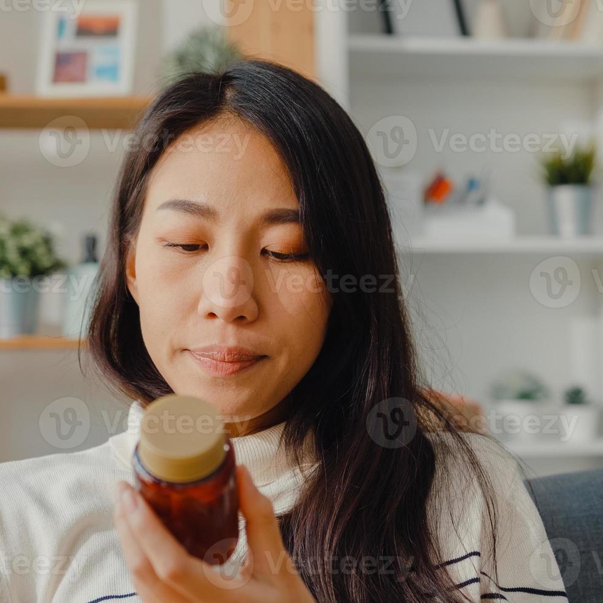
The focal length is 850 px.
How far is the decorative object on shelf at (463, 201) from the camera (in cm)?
218.6
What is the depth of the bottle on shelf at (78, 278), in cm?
204.3
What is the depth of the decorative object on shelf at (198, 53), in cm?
203.1
